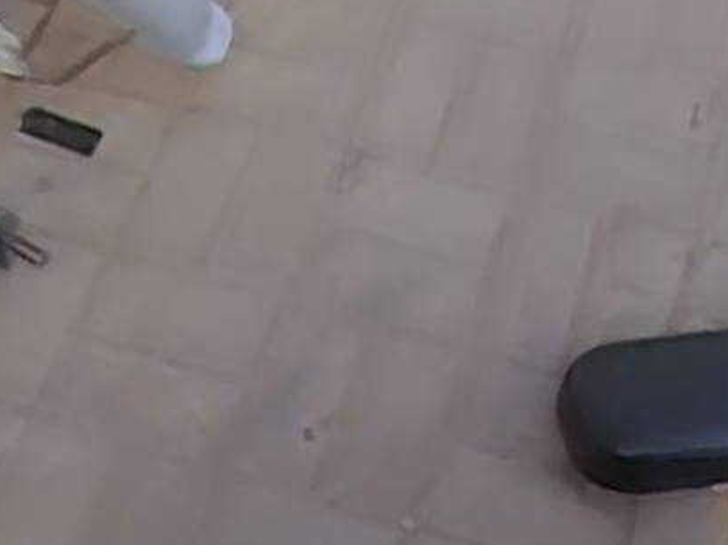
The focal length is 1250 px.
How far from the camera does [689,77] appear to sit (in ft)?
4.700

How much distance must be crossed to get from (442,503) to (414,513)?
0.097 ft

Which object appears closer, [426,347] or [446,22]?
[426,347]

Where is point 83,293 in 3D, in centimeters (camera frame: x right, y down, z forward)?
(-29.0, 2.2, 130.2)

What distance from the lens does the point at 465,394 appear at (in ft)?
4.081

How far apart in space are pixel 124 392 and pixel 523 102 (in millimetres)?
543

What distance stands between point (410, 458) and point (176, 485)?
227 millimetres

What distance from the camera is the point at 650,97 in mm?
1435

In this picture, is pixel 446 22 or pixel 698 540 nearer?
pixel 698 540

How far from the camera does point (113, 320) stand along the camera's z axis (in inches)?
50.72

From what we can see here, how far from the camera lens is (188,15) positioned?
4.153ft

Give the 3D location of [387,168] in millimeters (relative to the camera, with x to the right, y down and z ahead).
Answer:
(25, -110, 1333)

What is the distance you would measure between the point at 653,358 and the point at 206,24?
0.565 metres

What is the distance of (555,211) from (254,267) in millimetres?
317

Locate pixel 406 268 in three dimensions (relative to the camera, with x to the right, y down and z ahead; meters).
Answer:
(0.045, -0.004, 1.307)

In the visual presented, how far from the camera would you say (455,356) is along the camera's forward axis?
4.127ft

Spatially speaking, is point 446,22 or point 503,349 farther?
point 446,22

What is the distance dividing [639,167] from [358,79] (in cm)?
33.4

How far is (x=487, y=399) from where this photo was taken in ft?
4.079

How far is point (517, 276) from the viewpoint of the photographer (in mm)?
1271

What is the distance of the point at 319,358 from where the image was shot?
127.2 centimetres
